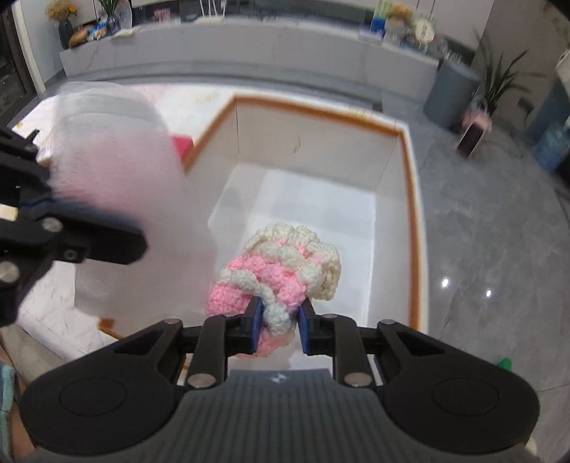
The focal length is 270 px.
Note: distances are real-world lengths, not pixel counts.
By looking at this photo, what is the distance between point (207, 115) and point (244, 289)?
0.403m

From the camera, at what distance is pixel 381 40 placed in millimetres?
1177

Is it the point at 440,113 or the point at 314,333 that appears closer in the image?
the point at 314,333

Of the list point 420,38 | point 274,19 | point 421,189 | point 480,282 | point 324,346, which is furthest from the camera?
point 274,19

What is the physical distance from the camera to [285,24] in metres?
1.187

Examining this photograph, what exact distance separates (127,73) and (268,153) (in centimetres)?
194.2

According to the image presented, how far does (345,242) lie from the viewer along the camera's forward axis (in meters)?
0.304

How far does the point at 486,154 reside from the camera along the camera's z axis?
3.824 ft

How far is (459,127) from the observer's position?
1213mm

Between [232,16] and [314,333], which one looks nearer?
[314,333]

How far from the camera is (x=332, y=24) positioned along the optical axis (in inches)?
50.44

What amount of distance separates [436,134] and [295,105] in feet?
4.228

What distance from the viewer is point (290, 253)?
146mm

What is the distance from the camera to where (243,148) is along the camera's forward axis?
35.0cm

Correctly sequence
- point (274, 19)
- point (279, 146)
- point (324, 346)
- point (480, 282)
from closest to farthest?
point (324, 346)
point (279, 146)
point (480, 282)
point (274, 19)

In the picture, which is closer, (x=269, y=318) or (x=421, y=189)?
(x=269, y=318)

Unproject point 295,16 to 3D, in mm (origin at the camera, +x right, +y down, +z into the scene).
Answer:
(93, -1484, 1303)

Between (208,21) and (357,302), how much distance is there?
181.5 centimetres

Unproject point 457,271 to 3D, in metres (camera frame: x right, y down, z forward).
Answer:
(0.594, 0.102, 0.759)

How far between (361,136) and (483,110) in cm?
155.7

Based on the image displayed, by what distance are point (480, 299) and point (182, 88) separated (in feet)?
3.463

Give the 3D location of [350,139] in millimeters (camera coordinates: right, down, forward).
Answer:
(82, -122, 298)

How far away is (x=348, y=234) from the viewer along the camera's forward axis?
310 mm
